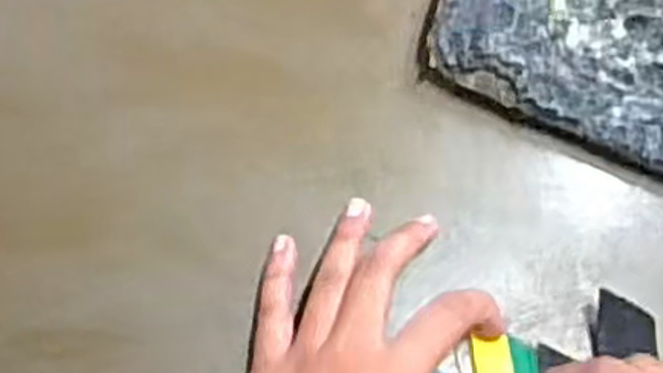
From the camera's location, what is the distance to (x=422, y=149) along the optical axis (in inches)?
18.49

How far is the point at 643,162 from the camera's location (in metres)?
0.46

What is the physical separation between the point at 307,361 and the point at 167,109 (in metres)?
0.15

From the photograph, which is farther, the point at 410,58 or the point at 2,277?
the point at 410,58

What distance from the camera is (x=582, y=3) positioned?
474 millimetres

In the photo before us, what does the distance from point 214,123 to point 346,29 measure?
3.19 inches

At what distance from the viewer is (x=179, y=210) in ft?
1.50

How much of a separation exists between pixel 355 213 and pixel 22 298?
0.499 ft

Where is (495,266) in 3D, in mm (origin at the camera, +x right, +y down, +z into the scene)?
(73, 36, 448)

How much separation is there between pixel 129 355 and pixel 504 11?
0.23 metres

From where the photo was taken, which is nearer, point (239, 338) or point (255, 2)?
point (239, 338)

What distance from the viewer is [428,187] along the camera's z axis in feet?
1.52

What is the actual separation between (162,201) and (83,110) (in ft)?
0.21

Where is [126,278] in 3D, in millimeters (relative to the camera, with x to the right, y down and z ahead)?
(-92, 41, 442)

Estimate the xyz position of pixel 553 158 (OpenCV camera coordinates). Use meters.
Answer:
(0.103, -0.013, 0.467)

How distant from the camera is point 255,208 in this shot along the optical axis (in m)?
0.46

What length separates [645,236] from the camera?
45.4 centimetres

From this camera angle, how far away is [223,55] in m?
0.49

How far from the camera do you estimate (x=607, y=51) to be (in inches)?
18.46

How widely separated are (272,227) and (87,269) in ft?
0.28

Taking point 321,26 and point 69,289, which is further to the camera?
point 321,26
